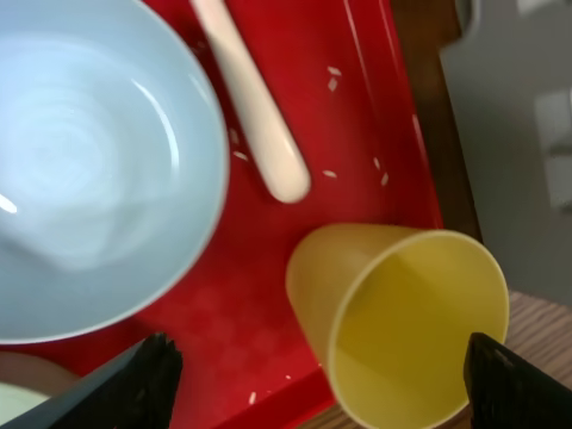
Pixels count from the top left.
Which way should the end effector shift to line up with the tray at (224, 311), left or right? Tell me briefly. Confirmed: left.
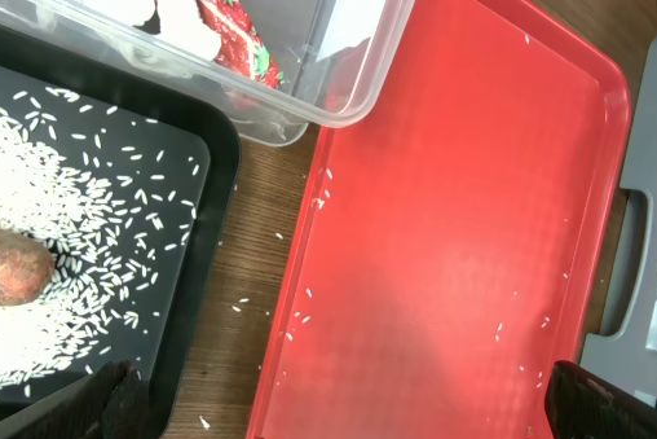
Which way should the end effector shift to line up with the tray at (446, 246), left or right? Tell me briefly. Confirmed: right.
